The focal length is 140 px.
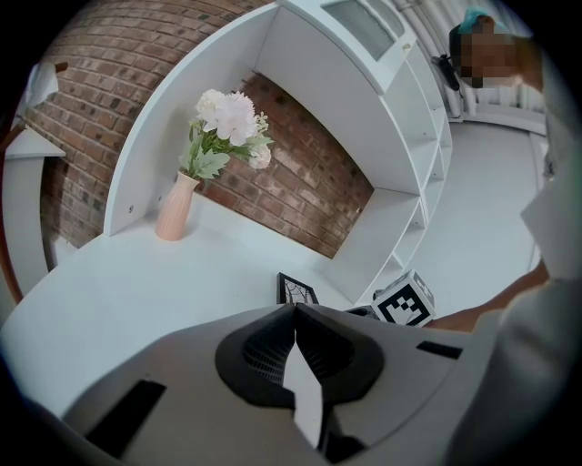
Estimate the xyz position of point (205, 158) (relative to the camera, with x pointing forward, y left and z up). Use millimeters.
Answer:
(176, 134, 116)

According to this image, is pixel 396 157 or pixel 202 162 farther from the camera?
pixel 396 157

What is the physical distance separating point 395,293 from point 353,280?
403mm

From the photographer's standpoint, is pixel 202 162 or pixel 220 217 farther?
pixel 220 217

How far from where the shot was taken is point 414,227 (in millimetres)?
610

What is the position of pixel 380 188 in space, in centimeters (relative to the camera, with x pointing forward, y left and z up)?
(58.3, -42.7, 21.8)

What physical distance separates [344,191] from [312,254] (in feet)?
1.15

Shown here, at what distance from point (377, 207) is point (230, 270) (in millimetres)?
627

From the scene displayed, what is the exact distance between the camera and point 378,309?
16.1 centimetres

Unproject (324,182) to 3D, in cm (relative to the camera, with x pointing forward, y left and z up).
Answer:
(58.5, -14.2, 23.0)

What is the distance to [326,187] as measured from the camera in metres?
0.60

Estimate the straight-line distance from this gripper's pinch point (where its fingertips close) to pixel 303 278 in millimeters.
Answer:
367

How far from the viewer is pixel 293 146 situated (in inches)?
18.68

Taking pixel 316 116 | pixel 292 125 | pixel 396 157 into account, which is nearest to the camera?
pixel 396 157

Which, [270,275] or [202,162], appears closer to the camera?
[202,162]

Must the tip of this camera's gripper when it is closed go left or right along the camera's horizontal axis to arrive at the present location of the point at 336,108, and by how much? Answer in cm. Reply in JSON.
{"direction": "right", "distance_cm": 12.3}

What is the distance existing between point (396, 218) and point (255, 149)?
0.56 metres

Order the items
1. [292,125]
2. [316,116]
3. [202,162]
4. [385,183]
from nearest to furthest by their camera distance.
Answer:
[202,162], [316,116], [292,125], [385,183]

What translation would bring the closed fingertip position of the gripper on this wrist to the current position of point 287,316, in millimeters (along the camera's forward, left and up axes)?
(-16, 11, -8)

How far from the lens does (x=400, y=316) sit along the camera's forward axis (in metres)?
0.14

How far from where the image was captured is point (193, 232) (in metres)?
0.31

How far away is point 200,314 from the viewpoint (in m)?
0.15

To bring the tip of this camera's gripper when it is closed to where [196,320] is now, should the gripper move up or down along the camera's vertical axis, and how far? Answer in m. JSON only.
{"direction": "down", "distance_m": 0.056}

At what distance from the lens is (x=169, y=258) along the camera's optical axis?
7.40 inches

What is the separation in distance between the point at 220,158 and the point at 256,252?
32.1 centimetres

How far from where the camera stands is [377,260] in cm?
47.8

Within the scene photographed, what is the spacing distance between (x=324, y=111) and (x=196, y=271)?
0.55 metres
